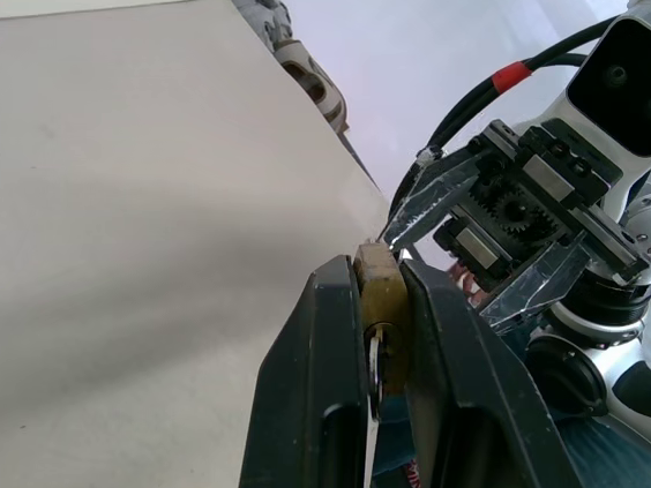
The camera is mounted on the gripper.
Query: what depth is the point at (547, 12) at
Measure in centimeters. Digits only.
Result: 76.1
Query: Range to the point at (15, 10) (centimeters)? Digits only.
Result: 26.7
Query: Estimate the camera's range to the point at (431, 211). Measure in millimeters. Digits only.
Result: 150
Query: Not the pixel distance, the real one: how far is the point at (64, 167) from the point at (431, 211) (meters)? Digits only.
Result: 0.202
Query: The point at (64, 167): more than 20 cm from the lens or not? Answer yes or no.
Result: Yes.
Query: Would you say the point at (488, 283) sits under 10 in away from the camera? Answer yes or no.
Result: Yes.
